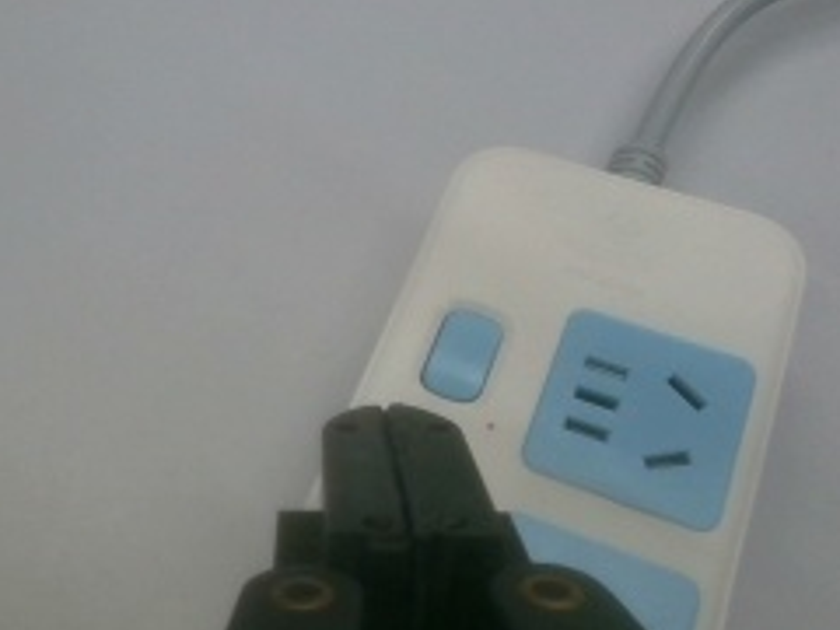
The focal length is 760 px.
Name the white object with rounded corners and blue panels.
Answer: a power strip
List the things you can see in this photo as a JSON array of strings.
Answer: ["power strip", "switch", "sockets", "power cord", "gripper"]
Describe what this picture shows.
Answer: A dark gripper is positioned over a white power strip with blue sockets and a grey cord, lying on a plain pale surface.
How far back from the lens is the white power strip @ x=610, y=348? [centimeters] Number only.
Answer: 14.0
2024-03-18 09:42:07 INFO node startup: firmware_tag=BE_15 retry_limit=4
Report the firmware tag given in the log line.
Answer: The firmware tag is BE_15.
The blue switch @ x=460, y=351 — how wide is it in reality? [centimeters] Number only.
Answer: 1.2
